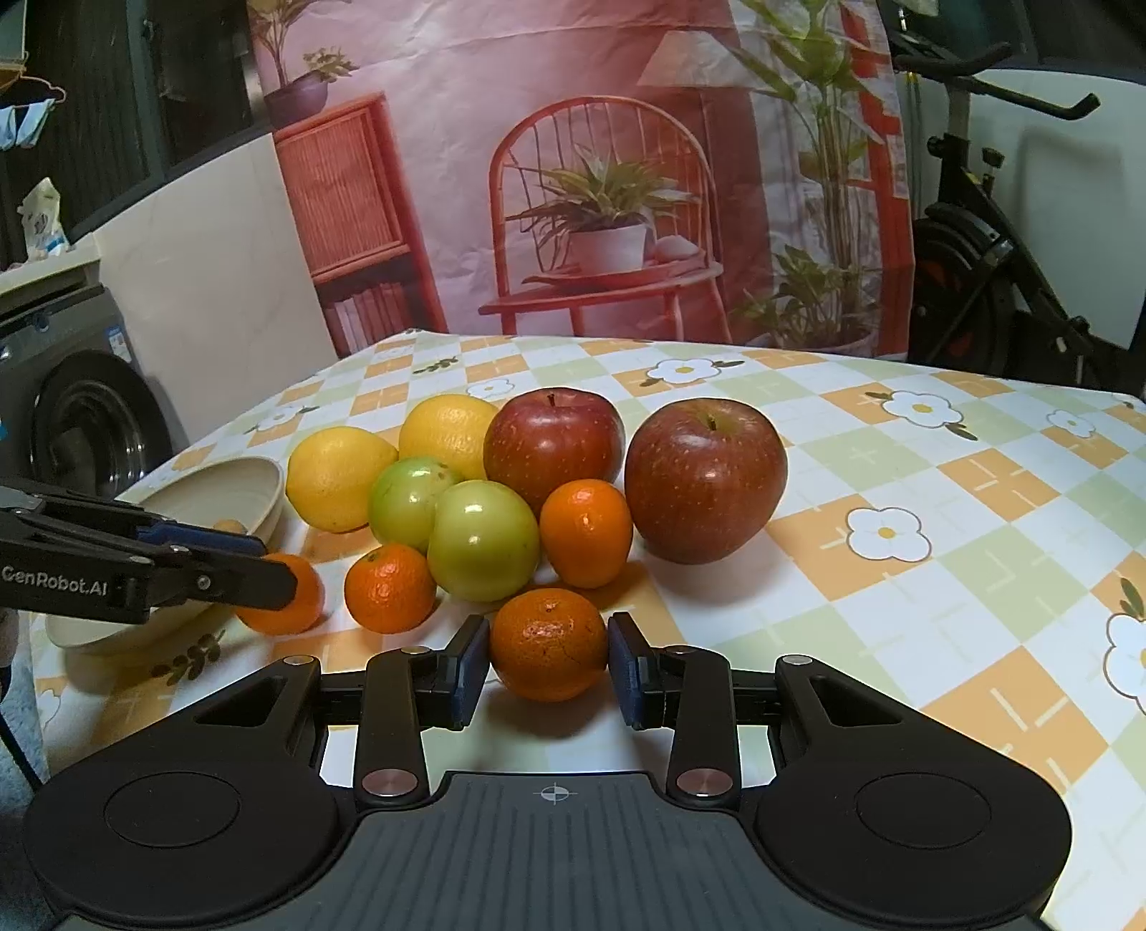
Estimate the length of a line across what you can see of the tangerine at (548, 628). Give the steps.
Physical span ≈ 3.1 cm
Edge pixels: (548, 589), (548, 702)
Span in pixels = 702 - 589 = 113 px
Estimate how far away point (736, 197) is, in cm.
84.3
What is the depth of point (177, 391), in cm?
115.0
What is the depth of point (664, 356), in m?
0.428
